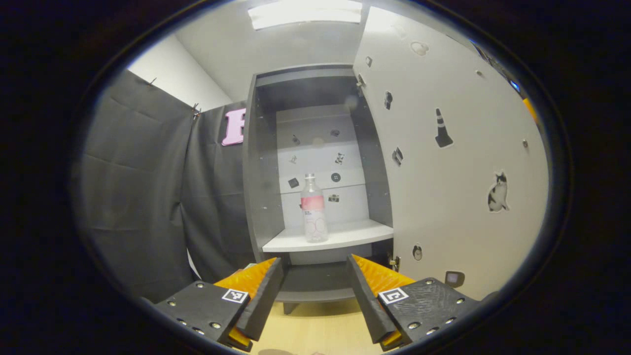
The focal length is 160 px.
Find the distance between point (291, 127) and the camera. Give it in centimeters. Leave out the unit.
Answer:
73.5
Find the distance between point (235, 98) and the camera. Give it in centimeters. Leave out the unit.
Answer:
232.8
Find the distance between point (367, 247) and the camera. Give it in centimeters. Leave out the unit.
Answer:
62.4
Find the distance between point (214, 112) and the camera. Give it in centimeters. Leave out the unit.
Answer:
102.5
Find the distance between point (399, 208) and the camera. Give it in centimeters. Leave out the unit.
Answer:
33.0
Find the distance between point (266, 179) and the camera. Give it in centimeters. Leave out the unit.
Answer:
51.6
